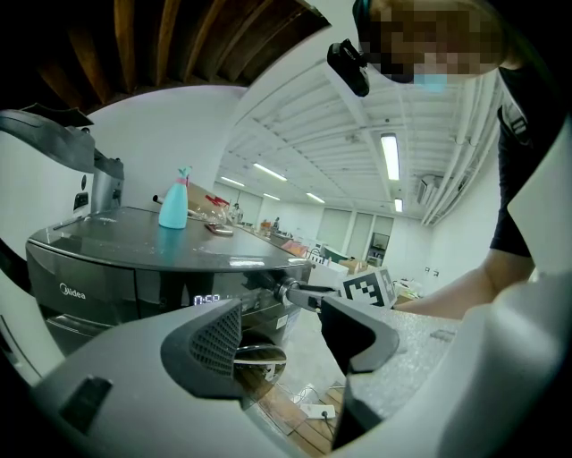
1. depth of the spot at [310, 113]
Relative to the camera, the spot at [310, 113] sits at a depth of 1661 millimeters.
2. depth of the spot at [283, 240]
Relative to the camera, the spot at [283, 240] sits at a depth of 4885 millimeters.
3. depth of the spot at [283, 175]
Relative to the camera, the spot at [283, 175] sits at a depth of 4495 millimeters.
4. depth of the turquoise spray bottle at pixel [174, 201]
Relative to the camera, the turquoise spray bottle at pixel [174, 201] sits at a depth of 318 millimeters.
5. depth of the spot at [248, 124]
Relative to the camera, the spot at [248, 124] sits at a depth of 2098 millimeters.
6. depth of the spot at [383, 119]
Relative to the camera, the spot at [383, 119] sits at a depth of 1272 millimeters.
